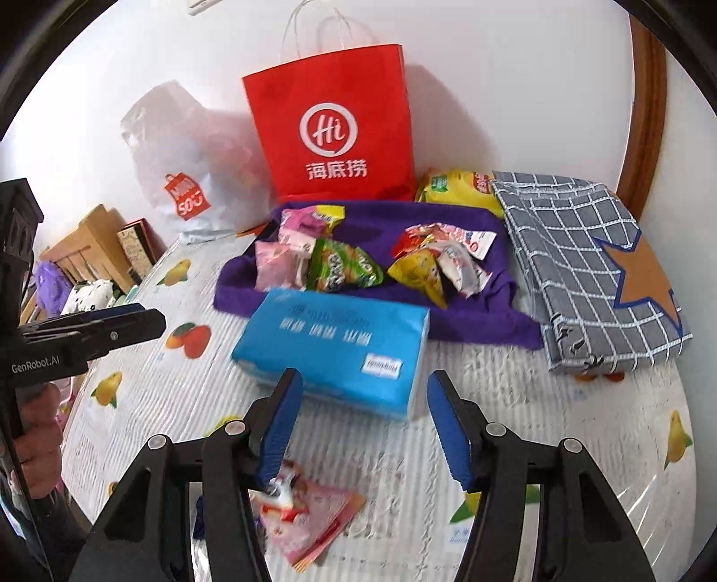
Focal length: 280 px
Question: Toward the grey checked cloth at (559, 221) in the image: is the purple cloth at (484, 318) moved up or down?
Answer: Up

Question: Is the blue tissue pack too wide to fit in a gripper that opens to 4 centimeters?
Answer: Yes

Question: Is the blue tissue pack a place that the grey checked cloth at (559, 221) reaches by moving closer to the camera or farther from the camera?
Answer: Closer

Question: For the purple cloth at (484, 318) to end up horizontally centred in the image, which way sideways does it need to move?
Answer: Left

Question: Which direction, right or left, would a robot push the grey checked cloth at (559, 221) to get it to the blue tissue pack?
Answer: Left

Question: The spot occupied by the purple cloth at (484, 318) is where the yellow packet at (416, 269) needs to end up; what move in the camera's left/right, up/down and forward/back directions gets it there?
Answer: Right by 6 centimeters, down by 4 centimeters, back by 2 centimeters

